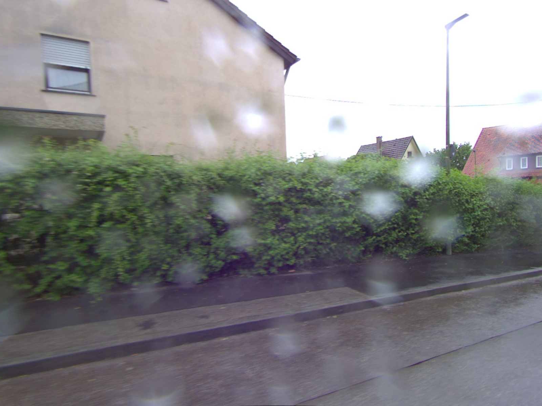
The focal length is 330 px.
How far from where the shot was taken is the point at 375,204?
7.43 m

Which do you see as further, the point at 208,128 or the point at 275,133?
the point at 275,133

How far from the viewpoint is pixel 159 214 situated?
5.24 meters

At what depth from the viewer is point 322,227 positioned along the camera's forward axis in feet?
22.2

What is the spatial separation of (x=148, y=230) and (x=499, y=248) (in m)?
10.5

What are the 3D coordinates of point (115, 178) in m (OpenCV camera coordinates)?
(-2.25, -0.35, 4.92)

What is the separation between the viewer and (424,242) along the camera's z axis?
27.9 ft

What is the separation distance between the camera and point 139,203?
5.06m

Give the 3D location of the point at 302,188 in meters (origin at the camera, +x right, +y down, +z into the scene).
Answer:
(0.61, -0.28, 6.51)

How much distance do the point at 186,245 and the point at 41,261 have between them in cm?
203

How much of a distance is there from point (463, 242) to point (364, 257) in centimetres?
397

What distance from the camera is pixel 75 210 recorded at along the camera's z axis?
471 cm

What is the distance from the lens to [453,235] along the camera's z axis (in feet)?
29.8

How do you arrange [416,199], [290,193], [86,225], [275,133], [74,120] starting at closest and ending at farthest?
[86,225] → [290,193] → [74,120] → [416,199] → [275,133]

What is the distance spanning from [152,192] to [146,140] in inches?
179

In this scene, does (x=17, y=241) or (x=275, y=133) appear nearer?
(x=17, y=241)

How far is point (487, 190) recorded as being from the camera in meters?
9.53

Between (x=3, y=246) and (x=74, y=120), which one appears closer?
(x=3, y=246)

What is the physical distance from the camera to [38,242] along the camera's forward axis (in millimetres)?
4785

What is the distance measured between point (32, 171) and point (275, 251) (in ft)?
12.7

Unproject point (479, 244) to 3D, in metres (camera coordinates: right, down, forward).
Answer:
(6.31, 1.21, 9.88)

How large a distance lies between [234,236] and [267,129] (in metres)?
5.94

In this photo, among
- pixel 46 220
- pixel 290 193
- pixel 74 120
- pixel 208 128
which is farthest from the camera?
pixel 208 128
